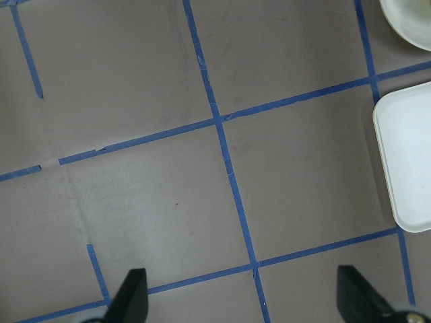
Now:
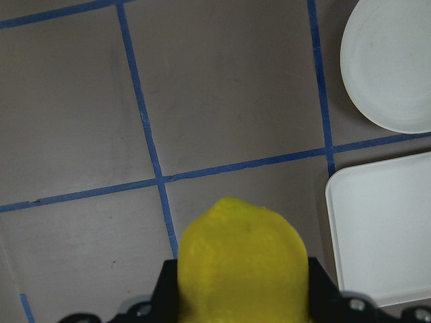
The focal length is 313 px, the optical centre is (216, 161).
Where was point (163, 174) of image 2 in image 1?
[221, 114]
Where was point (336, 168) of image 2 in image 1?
[380, 95]
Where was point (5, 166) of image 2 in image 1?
[72, 117]
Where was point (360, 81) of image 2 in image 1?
[396, 11]
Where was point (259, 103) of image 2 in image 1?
[306, 39]
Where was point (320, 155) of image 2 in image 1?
[364, 84]
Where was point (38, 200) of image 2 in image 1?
[104, 148]
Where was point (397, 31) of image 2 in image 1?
out of view
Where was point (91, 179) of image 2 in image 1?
[153, 123]
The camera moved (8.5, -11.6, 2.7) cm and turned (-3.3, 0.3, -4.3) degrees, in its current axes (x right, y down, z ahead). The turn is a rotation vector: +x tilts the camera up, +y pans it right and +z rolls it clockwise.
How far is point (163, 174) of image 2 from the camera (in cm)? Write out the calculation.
Match in image 1: (221, 114)
Lens distortion: small
Without the rotation = (221, 114) rotated by (3.3, -0.3, 4.3) degrees = (224, 96)
Shift in y = 96 - 174 = -78 px
Pixels from centre = 96 - 161 = -65 px
Depth = (focal length * move down - pixels from centre * move ahead) / shift = (313 * (-11.6) - (-65) * 2.7) / (-78) = (-3630.8 - (-175.5)) / (-78) = -3455.3 / (-78) = 44.3 cm
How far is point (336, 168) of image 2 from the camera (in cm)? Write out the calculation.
Match in image 1: (380, 95)
Lens distortion: small
Without the rotation = (380, 95) rotated by (3.3, -0.3, 4.3) degrees = (385, 89)
Shift in y = 89 - 168 = -79 px
Pixels from centre = 89 - 161 = -72 px
Depth = (focal length * move down - pixels from centre * move ahead) / shift = (313 * (-11.6) - (-72) * 2.7) / (-79) = (-3630.8 - (-194.4)) / (-79) = -3436.4 / (-79) = 43.5 cm
